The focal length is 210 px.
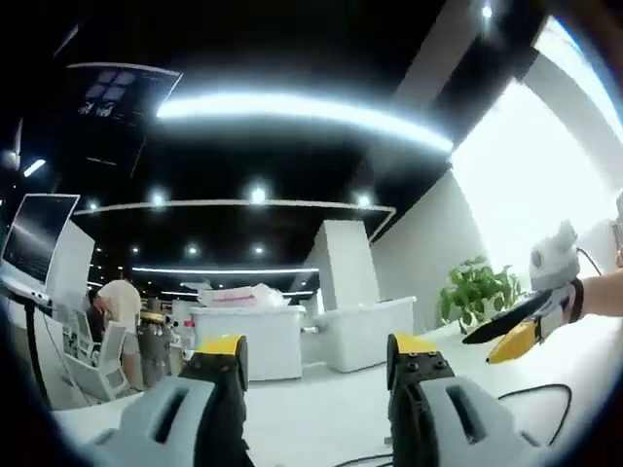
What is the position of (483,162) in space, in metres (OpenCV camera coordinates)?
(2.068, -0.937, 1.822)

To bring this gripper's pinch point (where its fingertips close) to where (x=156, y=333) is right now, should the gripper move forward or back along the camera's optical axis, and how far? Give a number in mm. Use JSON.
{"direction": "forward", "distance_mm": 150}

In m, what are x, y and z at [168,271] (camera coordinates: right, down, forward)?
(-4.013, 0.919, 4.404)

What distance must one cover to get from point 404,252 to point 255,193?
9.022 ft

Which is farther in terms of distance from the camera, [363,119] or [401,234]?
[401,234]

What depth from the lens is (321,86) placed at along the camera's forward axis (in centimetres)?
161.7

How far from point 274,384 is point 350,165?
105.50 inches

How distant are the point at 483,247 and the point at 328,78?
2.542m

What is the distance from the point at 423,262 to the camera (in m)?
3.025

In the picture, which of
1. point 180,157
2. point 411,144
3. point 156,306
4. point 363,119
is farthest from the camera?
point 411,144

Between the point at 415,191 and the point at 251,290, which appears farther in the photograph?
the point at 415,191

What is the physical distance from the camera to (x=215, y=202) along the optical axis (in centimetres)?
264.8

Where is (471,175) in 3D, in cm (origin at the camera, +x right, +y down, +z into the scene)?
(201.4, -81.6, 205.2)

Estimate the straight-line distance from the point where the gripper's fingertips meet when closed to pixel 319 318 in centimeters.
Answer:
68.2

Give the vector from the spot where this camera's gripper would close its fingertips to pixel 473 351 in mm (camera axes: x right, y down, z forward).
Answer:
(458, 284, 277)

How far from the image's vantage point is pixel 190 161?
2.181 m

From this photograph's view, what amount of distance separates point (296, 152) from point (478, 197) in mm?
2407

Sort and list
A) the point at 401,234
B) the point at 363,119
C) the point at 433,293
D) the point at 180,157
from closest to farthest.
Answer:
the point at 363,119 → the point at 180,157 → the point at 433,293 → the point at 401,234

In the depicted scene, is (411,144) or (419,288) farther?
(419,288)

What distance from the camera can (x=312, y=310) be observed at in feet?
16.566

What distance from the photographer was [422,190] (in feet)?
9.863

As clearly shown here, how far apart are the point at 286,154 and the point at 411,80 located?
68.66 inches

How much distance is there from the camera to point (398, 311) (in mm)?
736

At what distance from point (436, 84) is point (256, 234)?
378.9 cm

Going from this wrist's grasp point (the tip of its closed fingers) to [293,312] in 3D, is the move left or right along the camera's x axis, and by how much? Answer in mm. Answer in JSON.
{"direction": "left", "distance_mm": 84}

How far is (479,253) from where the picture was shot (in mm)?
1953

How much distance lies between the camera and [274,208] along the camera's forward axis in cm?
330.2
